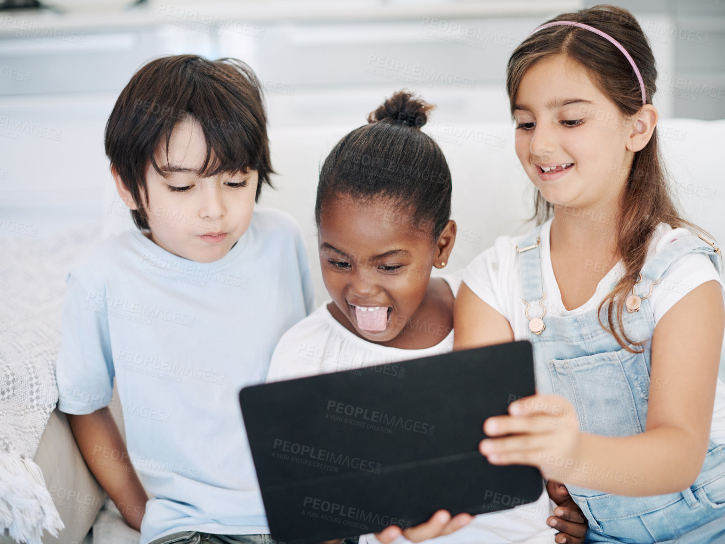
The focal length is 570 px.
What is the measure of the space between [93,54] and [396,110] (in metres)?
2.41

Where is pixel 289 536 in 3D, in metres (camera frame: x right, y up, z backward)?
(-0.09, -0.31, -0.68)

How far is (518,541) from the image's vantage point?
828mm

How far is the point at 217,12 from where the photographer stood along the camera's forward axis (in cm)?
271

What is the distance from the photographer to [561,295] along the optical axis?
0.94 meters

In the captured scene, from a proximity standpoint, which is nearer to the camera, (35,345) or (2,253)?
(35,345)

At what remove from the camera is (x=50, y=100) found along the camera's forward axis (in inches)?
113

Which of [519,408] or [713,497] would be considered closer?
[519,408]

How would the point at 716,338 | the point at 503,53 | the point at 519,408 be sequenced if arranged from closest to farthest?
the point at 519,408 < the point at 716,338 < the point at 503,53

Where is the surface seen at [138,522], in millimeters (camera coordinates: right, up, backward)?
(-394, -439, -1010)

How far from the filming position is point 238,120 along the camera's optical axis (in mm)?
928

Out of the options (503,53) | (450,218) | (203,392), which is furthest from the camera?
(503,53)

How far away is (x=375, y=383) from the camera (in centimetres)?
64

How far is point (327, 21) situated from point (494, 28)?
79 centimetres

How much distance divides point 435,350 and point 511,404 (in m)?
0.32

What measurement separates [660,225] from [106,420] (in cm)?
100

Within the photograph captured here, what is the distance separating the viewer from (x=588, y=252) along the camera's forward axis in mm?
944

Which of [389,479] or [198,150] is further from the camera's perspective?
[198,150]

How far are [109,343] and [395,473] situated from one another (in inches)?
23.3

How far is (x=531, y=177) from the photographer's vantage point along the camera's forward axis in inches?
36.7

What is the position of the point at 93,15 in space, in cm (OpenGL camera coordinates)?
(-129, 123, -276)

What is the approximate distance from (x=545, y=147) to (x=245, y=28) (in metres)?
2.27

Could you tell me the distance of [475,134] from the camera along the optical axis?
4.34 ft
